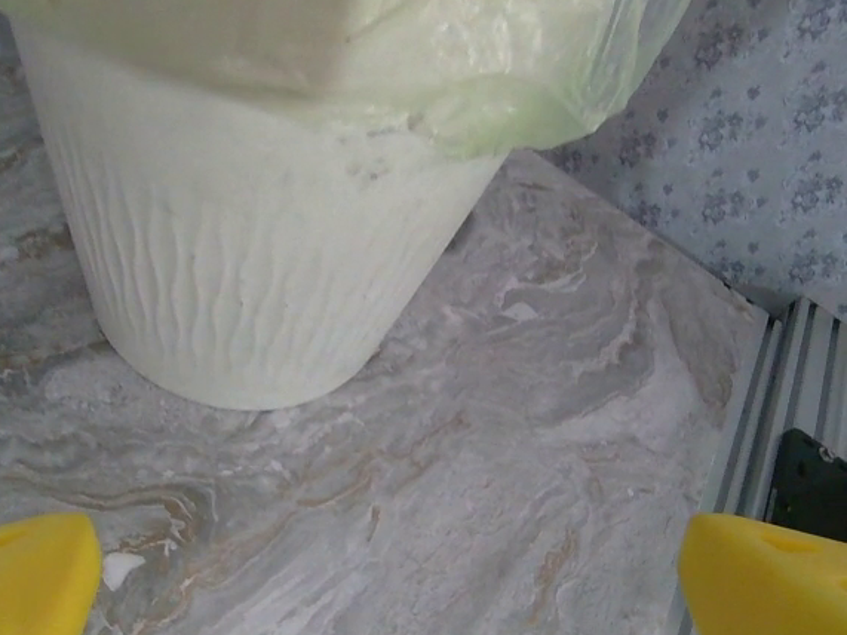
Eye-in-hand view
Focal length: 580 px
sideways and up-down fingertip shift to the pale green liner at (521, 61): right by 39 mm, up by 69 mm
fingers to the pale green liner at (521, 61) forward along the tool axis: 120 mm
